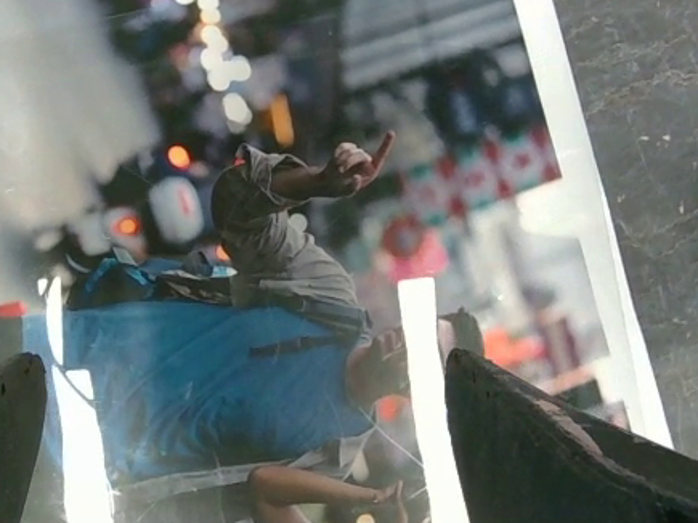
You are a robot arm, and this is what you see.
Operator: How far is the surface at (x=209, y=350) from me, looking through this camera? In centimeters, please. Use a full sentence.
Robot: The camera is separated from the surface at (x=209, y=350) by 27.7 centimeters.
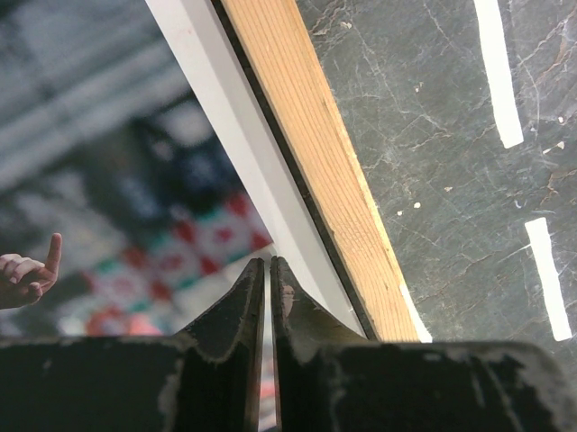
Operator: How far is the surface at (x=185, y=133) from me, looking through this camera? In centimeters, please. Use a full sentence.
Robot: The camera is separated from the surface at (x=185, y=133) by 12.1 centimeters.
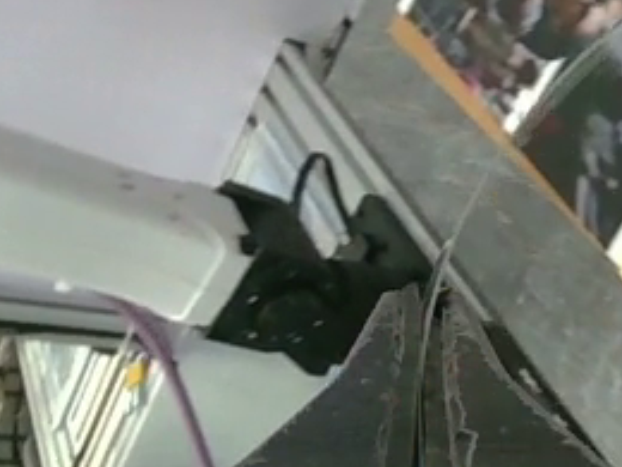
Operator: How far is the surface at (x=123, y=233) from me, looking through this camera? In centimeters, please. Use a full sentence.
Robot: The camera is separated from the surface at (x=123, y=233) by 50.5 centimeters.
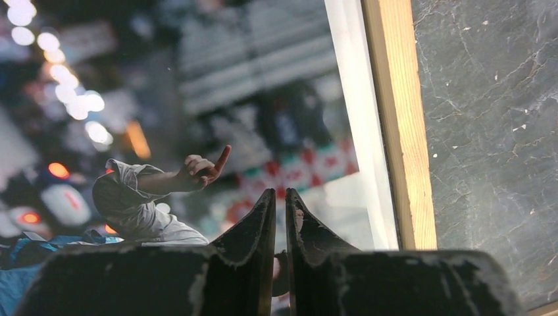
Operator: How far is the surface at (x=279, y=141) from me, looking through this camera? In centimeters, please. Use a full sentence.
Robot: The camera is separated from the surface at (x=279, y=141) by 15.5 centimeters.
